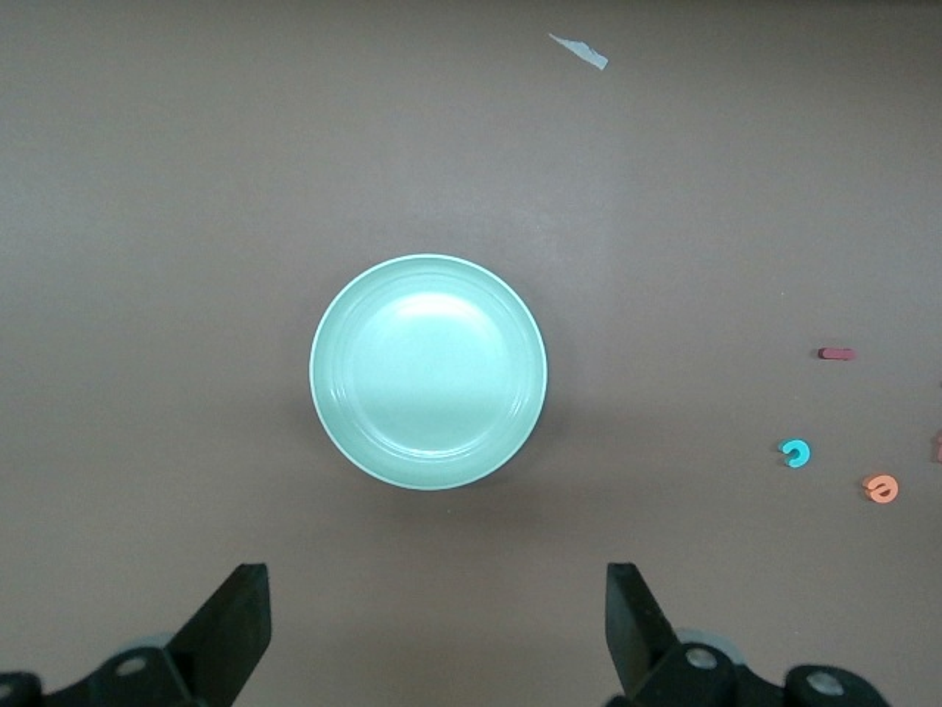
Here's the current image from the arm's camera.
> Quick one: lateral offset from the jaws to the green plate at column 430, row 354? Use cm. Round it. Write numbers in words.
Left by three centimetres
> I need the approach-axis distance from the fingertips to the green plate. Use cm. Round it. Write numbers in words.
Thirty-four centimetres
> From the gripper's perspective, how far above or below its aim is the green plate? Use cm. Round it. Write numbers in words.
Up by four centimetres
